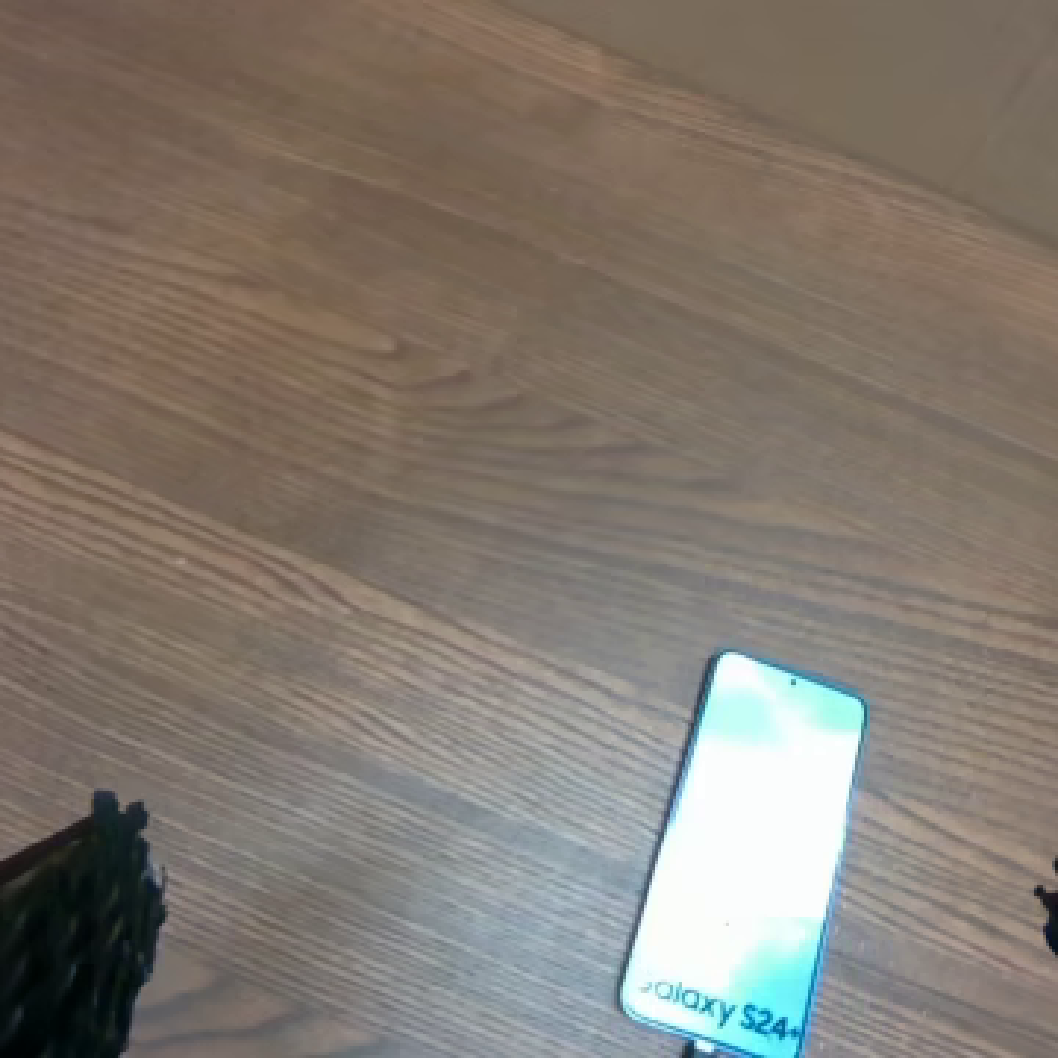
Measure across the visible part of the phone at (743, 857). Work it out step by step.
Real size: about 7.9 cm
Edge pixels: (659, 837), (836, 879)
Size in the image = sqrt((836 - 659)^2 + (879 - 837)^2) = 182 px
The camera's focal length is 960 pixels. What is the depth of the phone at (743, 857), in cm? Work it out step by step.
Depth = focal length * real size / size in the image = 960 * 7.9 / 182 = 41.7 cm
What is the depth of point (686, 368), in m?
0.51
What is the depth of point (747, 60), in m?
0.57
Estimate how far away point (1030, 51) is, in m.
0.51
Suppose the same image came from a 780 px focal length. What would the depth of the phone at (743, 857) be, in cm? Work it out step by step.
Depth = focal length * real size / size in the image = 780 * 7.9 / 182 = 33.9 cm
